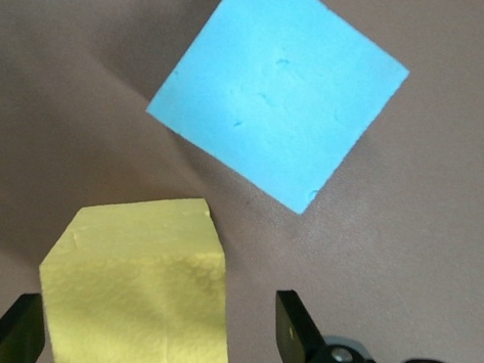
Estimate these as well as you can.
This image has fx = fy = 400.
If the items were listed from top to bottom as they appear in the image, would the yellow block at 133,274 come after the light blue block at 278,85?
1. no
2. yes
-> 2
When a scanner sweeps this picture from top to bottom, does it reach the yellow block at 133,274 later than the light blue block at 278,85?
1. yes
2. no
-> 1
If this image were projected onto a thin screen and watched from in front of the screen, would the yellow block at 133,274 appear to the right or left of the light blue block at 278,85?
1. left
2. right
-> 1
